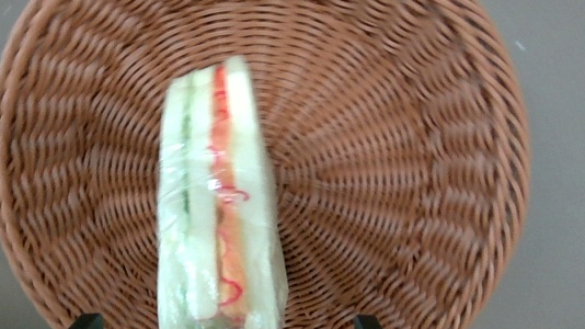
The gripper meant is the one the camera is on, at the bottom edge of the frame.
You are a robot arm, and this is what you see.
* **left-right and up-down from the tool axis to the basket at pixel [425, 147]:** right 112mm, up 59mm
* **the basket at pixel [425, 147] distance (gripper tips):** 166mm
